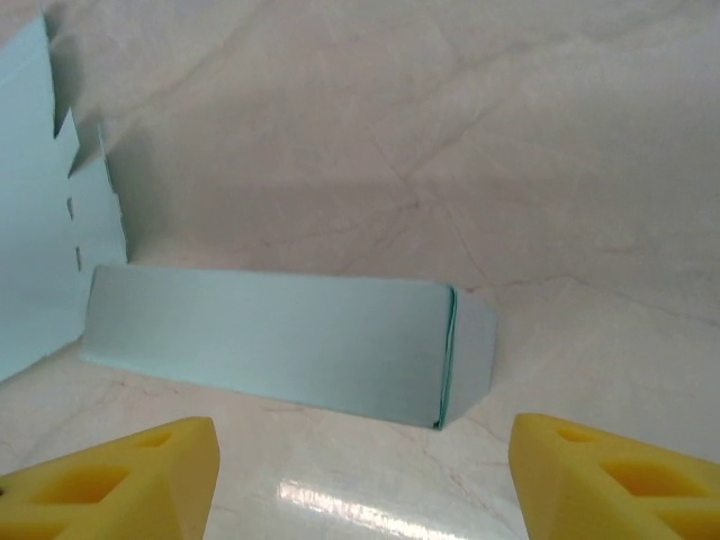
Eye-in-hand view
Give me the depth of the box near (281, 338). [centimeters] Roughly is fine.

Roughly 14 centimetres.

Tell me the distance between point (264, 243) and the box near (281, 338). [centimeters] Roughly is fine.

It comes to 14 centimetres.

Estimate how far from the lens point (216, 334) is. [centimeters] Roughly is fine.

Depth: 15 centimetres.

What's the camera depth reading for point (264, 243)? [centimeters] Roughly is fine.

It's 28 centimetres away.

How far from the camera would you say point (414, 23) is? [centimeters] Roughly is fine.

Around 26 centimetres.

